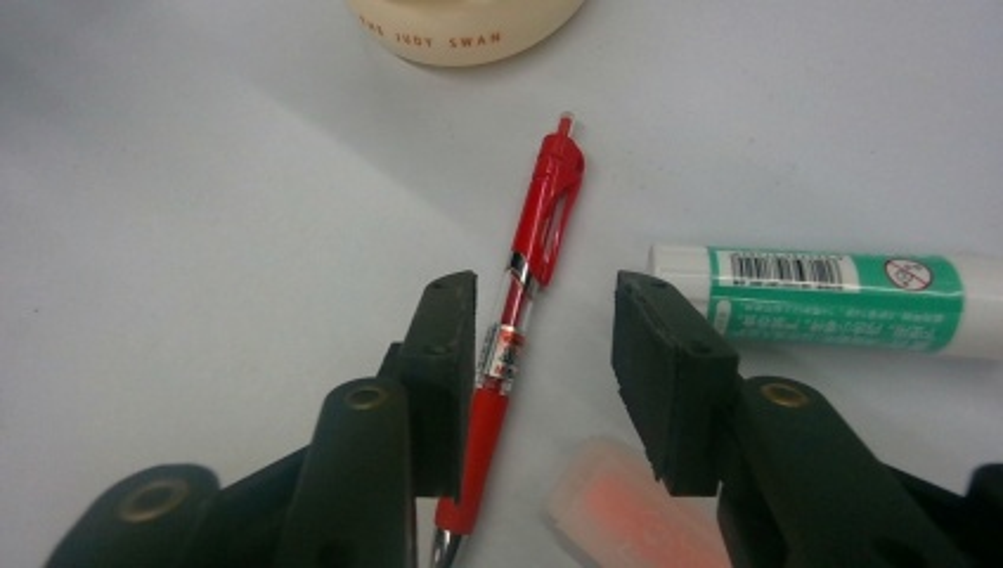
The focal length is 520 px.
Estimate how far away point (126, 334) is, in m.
0.183
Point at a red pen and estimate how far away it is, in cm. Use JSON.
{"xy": [554, 183], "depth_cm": 16.4}
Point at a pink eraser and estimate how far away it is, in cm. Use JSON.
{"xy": [639, 526], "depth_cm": 12.6}
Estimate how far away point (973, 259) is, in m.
0.124
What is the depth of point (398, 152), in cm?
18.7
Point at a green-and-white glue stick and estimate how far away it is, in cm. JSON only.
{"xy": [909, 301], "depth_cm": 12.0}
